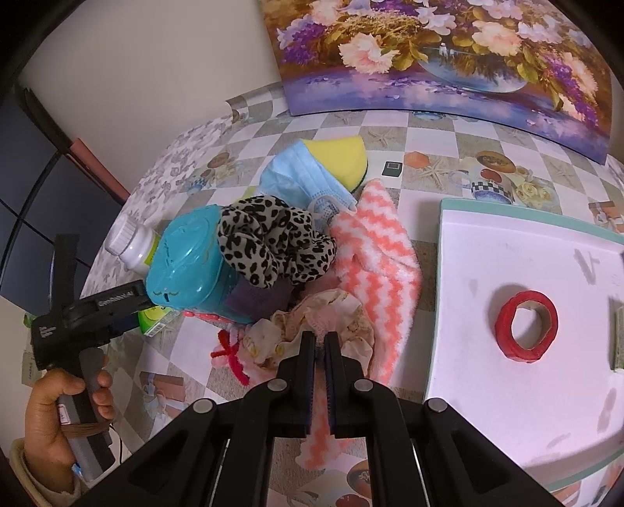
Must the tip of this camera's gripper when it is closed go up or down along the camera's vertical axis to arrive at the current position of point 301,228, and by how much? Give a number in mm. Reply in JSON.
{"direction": "up", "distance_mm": 67}

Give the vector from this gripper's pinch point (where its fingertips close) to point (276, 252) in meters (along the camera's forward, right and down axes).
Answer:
(0.022, -0.026, -0.051)

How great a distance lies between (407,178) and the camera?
227 millimetres

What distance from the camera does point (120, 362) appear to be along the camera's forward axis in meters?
0.251

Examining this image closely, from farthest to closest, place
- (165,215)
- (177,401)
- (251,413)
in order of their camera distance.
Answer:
(165,215) > (177,401) > (251,413)

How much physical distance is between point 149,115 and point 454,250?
943 mm

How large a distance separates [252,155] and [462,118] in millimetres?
331

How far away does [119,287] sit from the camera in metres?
0.154

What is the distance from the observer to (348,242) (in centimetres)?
16.7

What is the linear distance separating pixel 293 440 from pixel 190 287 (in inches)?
5.47

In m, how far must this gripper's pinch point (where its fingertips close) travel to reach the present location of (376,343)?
0.054

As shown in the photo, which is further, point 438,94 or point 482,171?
point 438,94

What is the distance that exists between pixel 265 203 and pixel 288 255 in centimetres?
3.8

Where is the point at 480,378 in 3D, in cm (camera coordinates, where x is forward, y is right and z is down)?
(13.2, 11.9, 7.5)

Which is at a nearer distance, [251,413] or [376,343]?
[251,413]

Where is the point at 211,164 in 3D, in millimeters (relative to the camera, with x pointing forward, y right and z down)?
(376, -191, -202)

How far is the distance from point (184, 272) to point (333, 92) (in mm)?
348

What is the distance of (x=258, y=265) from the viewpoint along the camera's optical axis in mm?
129

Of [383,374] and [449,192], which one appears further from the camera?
[449,192]

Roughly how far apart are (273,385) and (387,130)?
1.056 feet

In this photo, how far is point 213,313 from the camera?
0.542 feet

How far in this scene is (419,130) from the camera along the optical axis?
25.5 cm

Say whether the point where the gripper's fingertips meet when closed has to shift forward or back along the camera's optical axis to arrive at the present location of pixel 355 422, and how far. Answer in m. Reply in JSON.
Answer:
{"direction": "back", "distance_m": 0.064}

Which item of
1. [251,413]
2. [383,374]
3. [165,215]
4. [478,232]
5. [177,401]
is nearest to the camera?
[251,413]

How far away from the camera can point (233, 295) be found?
16.1cm

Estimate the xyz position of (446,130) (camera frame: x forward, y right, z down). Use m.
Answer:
(0.242, 0.174, -0.193)

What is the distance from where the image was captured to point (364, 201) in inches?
8.26
